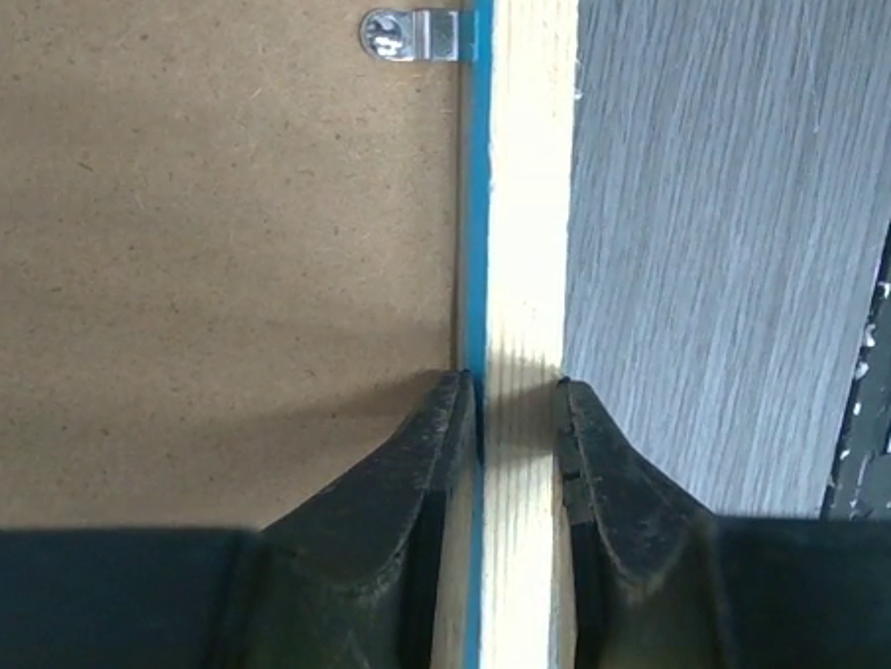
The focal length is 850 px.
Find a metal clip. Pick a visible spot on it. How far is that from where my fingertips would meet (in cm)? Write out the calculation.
Where the fingertips would meet: at (506, 391), depth ~ 14.9 cm
Metal clip: at (402, 36), depth ~ 13.3 cm
Forward = object depth - fingertip depth = 13.3 - 14.9 = -1.6 cm
Right of the fingertips ~ -1.6 cm
Down from the fingertips ~ -5.7 cm
Straight-line distance = sqrt(forward**2 + right**2 + down**2) = sqrt((-1.6)**2 + (-1.6)**2 + (-5.7)**2) = 6.1 cm
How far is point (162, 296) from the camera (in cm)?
12.6
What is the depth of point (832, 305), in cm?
20.3
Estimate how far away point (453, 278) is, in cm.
14.6
